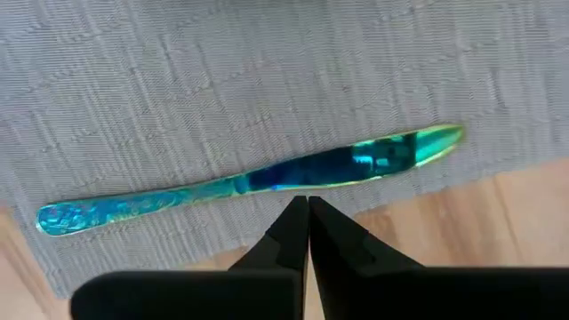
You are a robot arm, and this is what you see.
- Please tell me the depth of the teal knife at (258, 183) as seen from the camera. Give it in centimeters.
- About 15.0cm
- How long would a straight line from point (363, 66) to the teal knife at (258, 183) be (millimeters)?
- About 77mm
